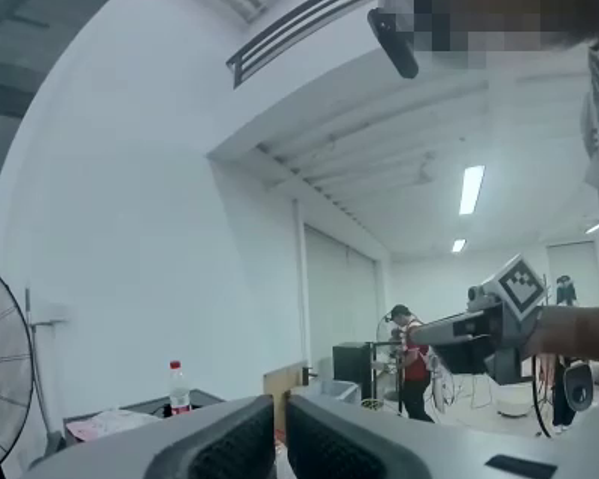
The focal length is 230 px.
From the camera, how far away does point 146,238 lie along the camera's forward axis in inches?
43.00

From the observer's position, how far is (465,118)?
156.9cm

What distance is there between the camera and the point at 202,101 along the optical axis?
65.03 inches

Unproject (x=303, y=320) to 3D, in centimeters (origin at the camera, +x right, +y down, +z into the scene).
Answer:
(4.3, 78.2, 211.2)

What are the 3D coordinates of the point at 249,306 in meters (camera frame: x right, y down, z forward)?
(-0.375, 0.493, 1.602)

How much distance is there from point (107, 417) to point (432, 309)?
17.533 ft

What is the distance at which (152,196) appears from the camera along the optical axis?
3.848 feet

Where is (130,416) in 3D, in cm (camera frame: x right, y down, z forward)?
(-50.8, 50.8, 43.7)

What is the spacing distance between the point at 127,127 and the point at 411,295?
5.318 metres

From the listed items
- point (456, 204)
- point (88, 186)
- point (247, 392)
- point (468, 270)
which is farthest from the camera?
point (468, 270)

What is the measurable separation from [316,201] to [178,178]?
1705 millimetres

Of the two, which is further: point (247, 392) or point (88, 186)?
point (247, 392)

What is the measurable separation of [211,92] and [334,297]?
276.5cm

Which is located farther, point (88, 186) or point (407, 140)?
point (407, 140)

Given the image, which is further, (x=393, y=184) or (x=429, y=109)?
(x=393, y=184)

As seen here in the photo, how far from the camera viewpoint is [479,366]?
22.1 centimetres

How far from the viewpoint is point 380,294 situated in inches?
182.10

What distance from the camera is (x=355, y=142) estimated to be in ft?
6.456

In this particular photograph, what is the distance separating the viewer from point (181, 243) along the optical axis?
1.266 m

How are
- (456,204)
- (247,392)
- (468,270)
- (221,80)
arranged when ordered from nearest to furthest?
(247,392) → (221,80) → (456,204) → (468,270)

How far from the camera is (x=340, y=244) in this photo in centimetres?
364.0

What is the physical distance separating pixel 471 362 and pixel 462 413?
322.0cm

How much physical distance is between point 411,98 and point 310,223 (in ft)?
5.790
